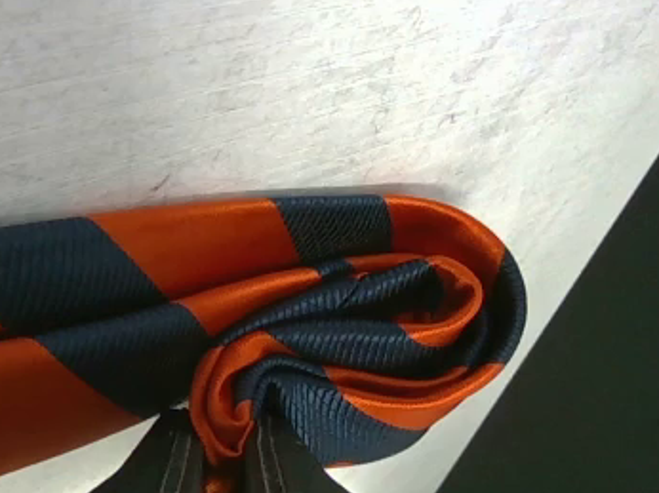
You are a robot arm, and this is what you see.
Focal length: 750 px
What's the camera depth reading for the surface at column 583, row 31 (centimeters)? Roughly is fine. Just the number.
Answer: 16
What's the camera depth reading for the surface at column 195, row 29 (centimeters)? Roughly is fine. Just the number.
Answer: 10
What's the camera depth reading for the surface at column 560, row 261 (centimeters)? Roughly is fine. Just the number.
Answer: 24
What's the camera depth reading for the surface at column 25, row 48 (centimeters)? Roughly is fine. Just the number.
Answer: 8
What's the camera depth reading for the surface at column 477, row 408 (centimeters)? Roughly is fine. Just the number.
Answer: 30
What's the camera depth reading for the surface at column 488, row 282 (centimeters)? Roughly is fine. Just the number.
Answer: 17
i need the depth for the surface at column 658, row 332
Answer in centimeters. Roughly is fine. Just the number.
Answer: 25
